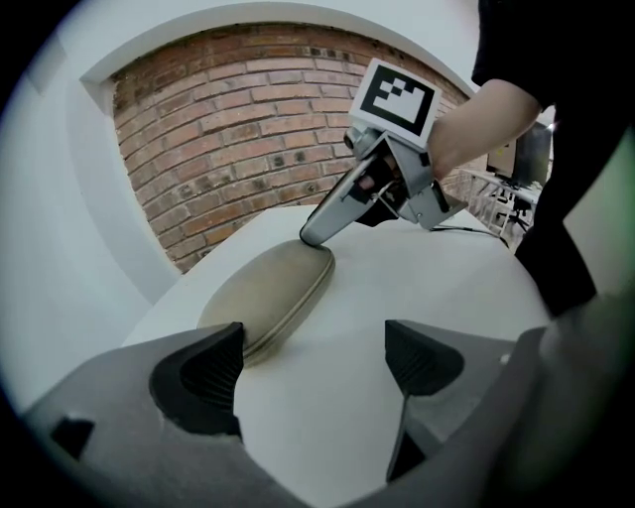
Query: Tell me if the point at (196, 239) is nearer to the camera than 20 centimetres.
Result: no
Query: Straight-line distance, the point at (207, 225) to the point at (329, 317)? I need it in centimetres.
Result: 52.5 centimetres
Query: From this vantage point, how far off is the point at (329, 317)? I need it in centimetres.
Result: 13.9 centimetres
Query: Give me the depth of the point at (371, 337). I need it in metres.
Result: 0.116 metres
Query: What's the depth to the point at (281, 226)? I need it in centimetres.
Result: 34.5 centimetres
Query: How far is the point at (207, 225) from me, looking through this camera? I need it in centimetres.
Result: 44.8 centimetres
